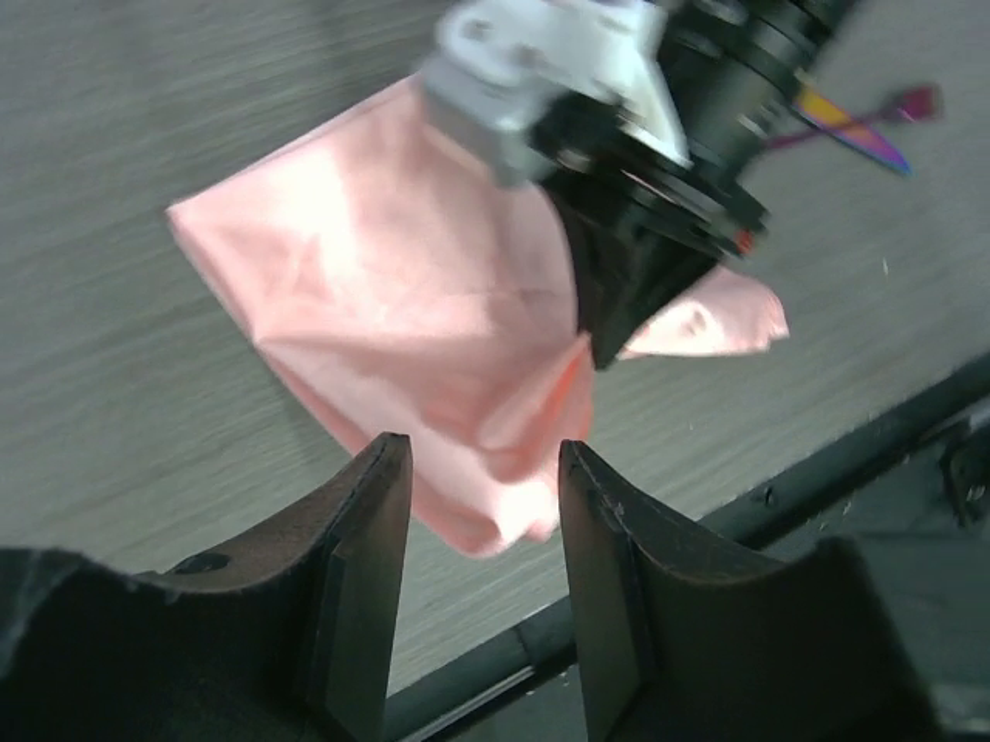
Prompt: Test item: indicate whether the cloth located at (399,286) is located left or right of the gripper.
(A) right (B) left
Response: B

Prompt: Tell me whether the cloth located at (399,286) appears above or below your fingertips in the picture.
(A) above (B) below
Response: A

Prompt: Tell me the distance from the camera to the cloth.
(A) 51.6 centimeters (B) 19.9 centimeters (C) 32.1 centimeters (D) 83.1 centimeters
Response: C

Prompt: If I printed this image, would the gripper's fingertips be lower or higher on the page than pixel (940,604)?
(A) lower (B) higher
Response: B

